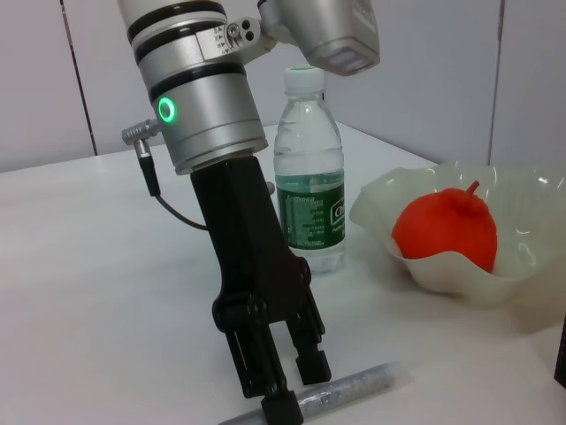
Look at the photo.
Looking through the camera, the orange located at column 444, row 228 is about 42.7 centimeters away.
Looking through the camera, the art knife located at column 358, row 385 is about 33.8 centimeters away.
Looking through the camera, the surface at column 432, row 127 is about 72.6 centimeters away.
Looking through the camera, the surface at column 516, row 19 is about 56.1 centimeters away.
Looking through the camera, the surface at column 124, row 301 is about 46.1 centimeters away.
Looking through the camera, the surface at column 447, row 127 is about 69.9 centimeters away.
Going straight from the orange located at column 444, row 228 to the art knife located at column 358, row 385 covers 15.3 centimeters.
